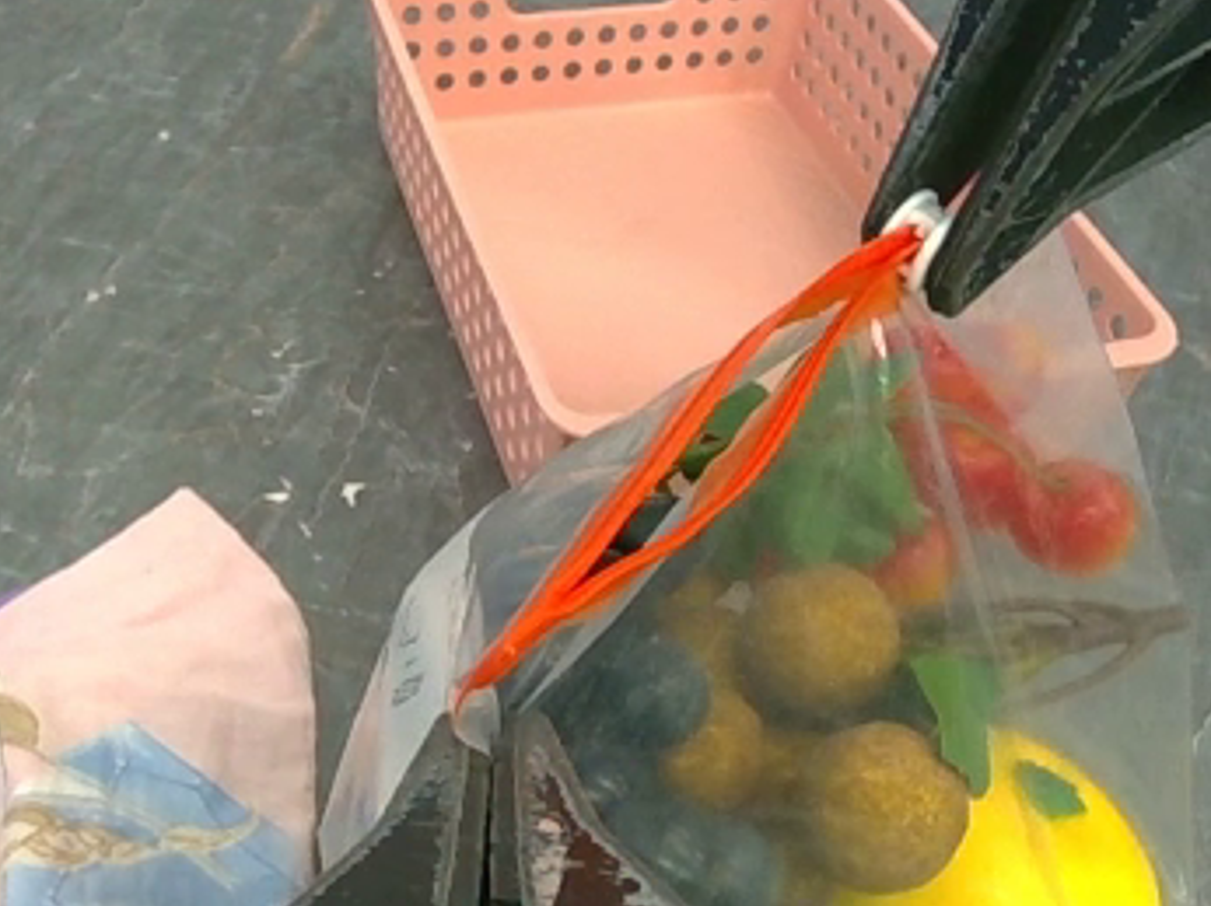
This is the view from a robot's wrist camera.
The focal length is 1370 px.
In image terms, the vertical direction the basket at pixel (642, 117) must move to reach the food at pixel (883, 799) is down.
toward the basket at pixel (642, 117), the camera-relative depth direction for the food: farther
